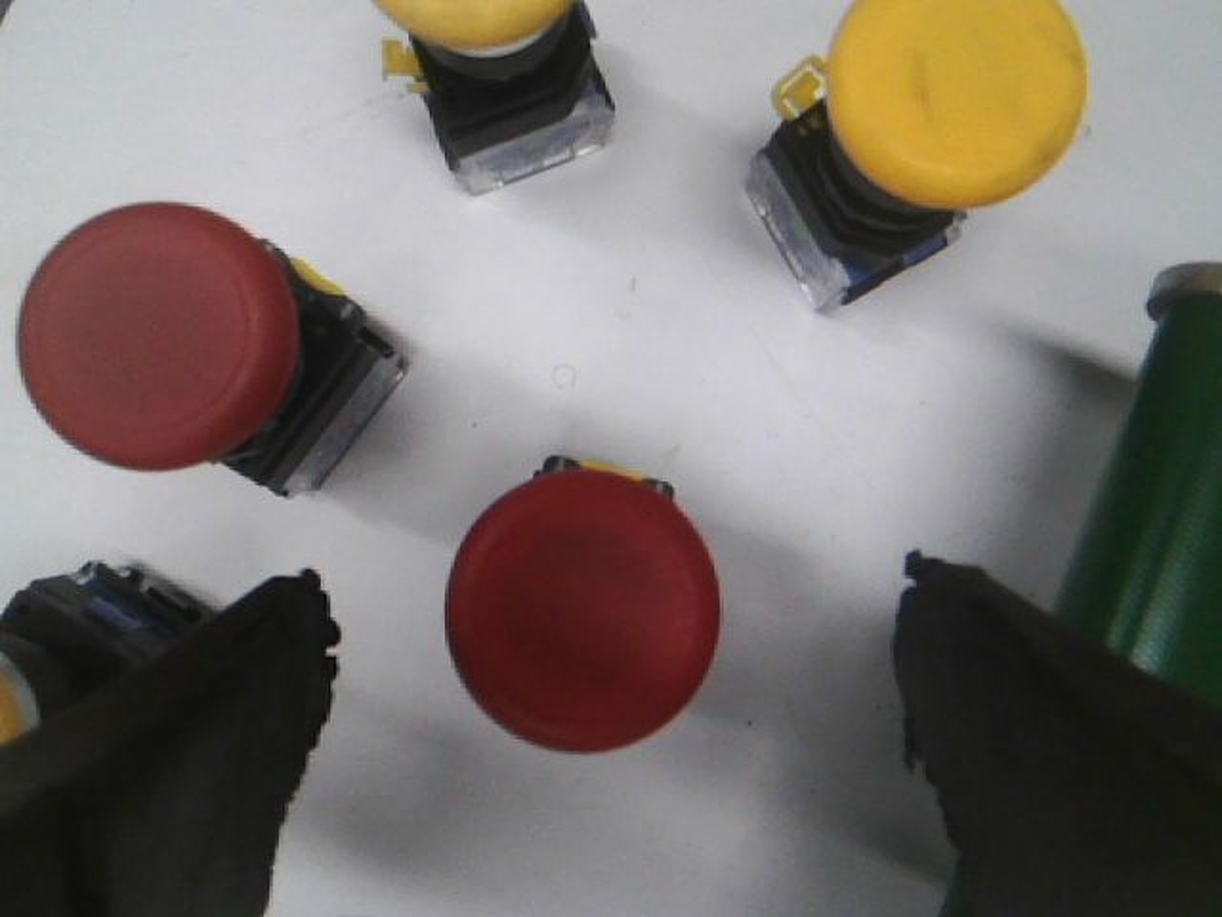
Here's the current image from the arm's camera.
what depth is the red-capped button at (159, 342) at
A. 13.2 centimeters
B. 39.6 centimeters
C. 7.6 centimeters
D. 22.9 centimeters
A

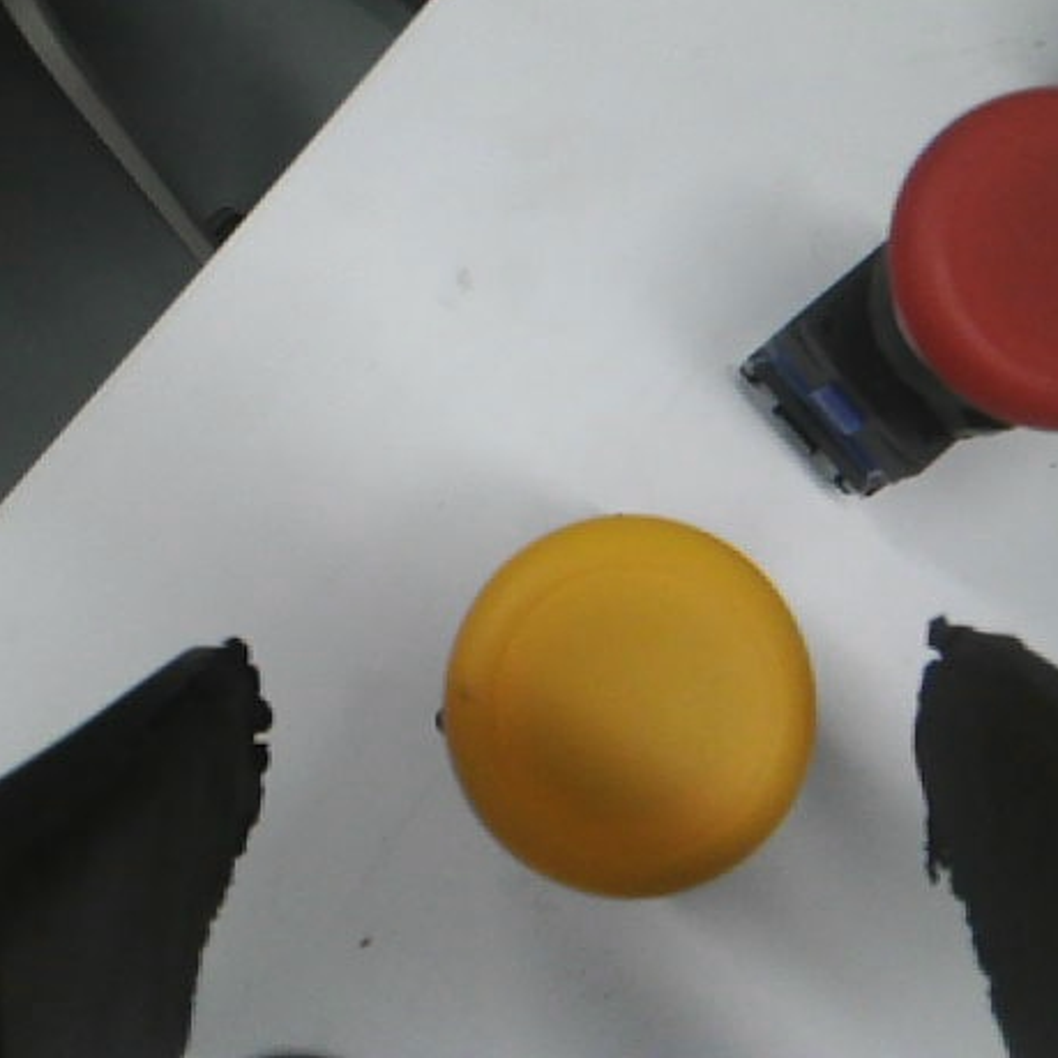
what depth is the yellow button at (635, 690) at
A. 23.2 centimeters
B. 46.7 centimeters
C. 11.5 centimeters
C

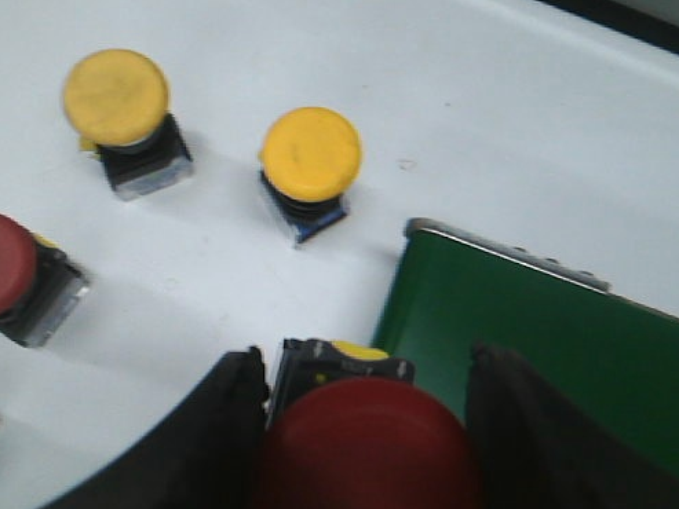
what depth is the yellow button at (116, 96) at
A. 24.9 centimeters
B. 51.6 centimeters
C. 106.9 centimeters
A

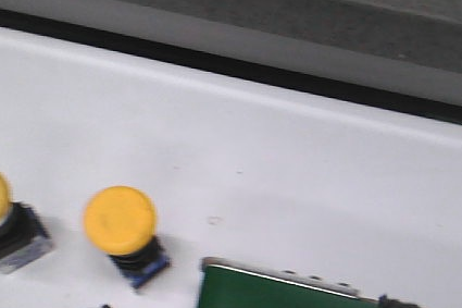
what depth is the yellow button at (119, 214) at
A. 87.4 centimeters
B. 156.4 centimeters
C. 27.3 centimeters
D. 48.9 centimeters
C

